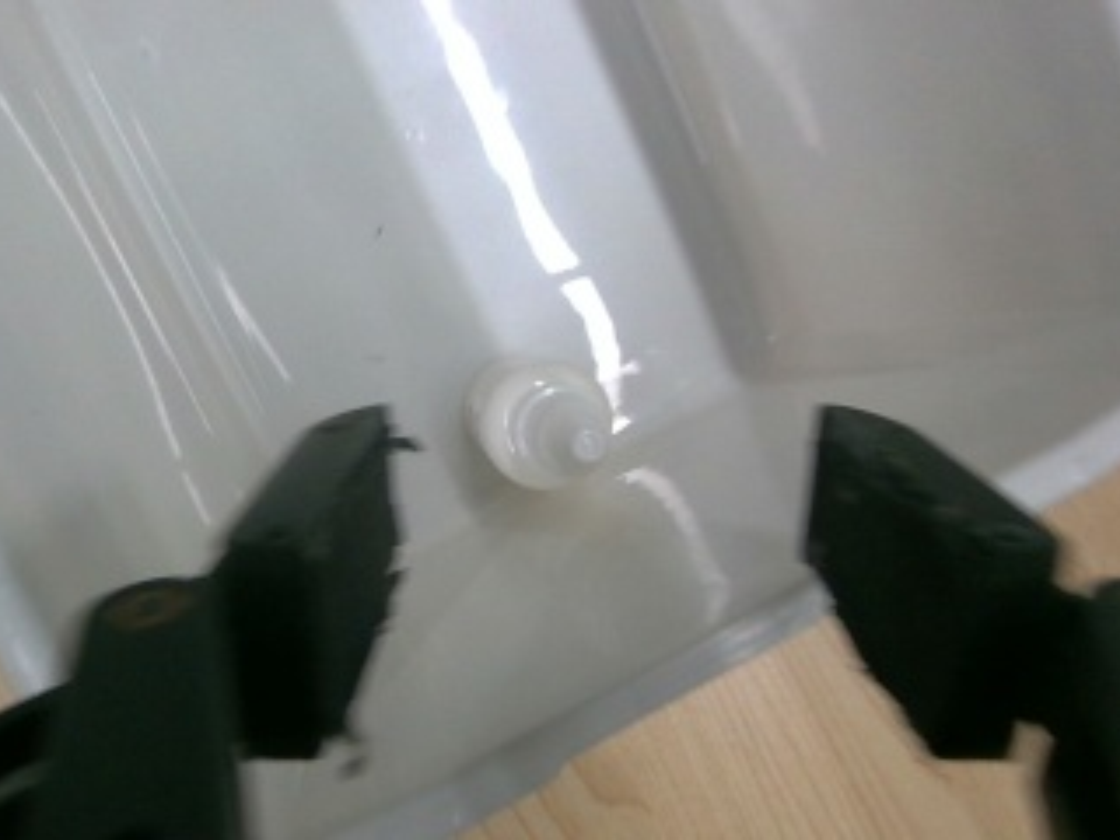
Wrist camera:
**how far away is the whitish cap from the camera in this shot**
Approximately 7.9 inches.

**What gripper opening do I need for the whitish cap?**
Approximately 1.5 inches.

